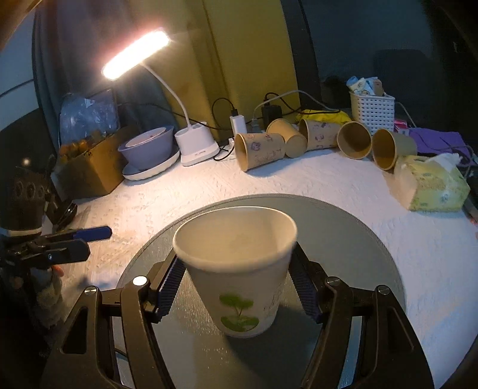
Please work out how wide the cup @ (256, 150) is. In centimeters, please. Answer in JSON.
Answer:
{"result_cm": 6}
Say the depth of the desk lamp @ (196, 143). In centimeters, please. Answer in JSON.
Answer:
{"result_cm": 45}
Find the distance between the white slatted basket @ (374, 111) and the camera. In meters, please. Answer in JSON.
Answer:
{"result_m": 0.28}
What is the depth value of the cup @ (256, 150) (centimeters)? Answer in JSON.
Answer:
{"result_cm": 31}
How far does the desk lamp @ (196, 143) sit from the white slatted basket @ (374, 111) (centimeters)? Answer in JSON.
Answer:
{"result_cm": 44}
